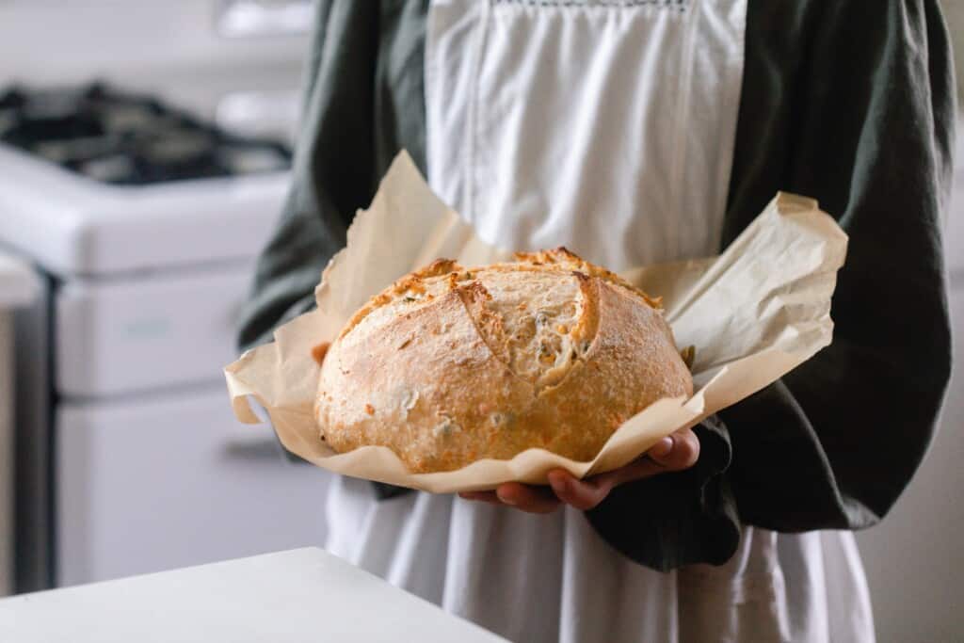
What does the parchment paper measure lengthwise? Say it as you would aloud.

Thirty-nine centimetres

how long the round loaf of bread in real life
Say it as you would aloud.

Twenty-one centimetres

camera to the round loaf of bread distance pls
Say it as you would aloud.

One hundred twenty centimetres

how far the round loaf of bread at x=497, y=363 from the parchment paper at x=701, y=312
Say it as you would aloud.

Nineteen centimetres

